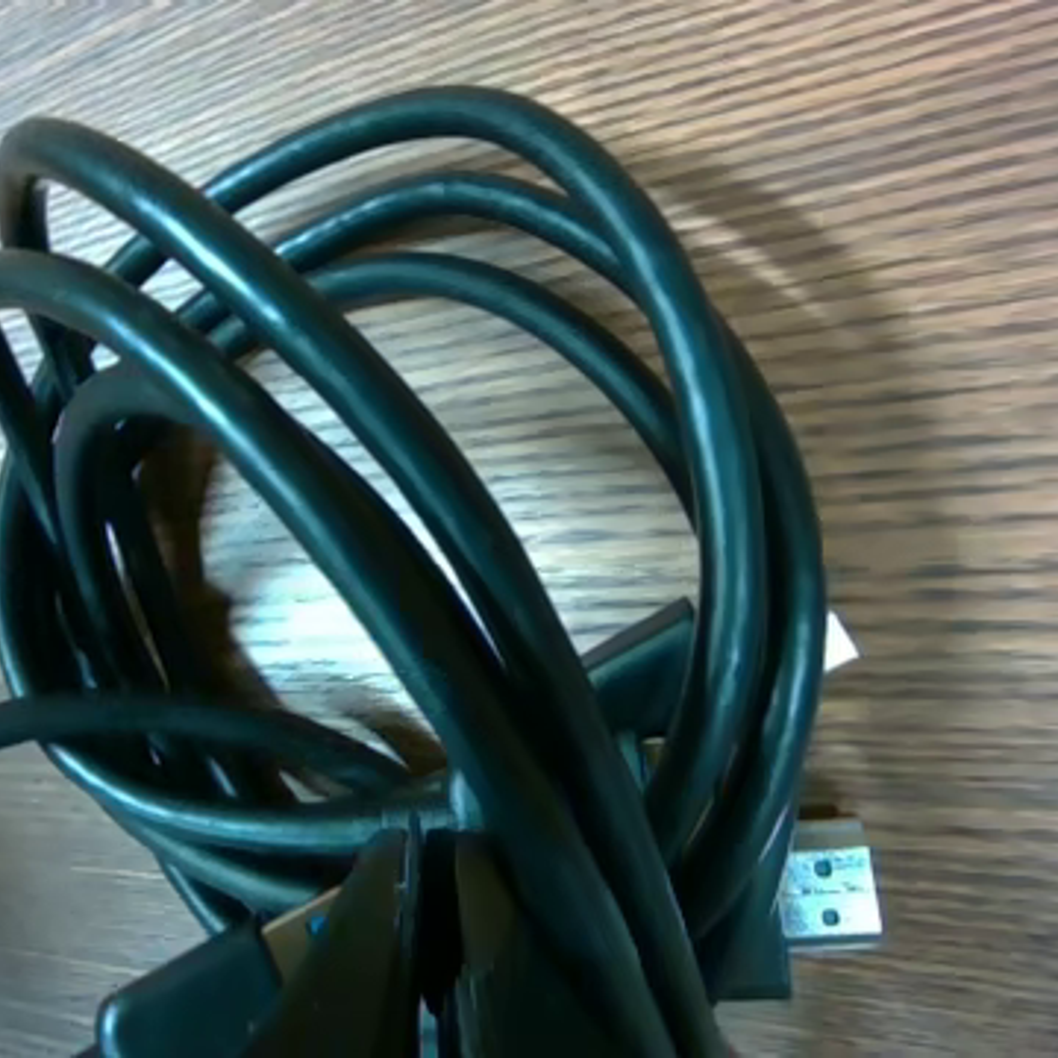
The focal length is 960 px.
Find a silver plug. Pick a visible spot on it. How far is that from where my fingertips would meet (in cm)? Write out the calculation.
Where the fingertips would meet: pixel (435, 877), depth ≈ 9.5 cm
Silver plug: pixel (836, 889), depth ≈ 9.9 cm
Ahead = object depth − fingertip depth = 9.9 − 9.5 = 0.4 cm
Right of the fingertips ≈ 4.2 cm
Down from the fingertips ≈ 0.3 cm
Straight-line distance = √(ahead² + right² + down²) = √(0.4² + 4.2² + 0.3²) = 4.2 cm
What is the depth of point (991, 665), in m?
0.10
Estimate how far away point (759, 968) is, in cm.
9.6
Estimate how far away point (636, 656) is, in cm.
10.2
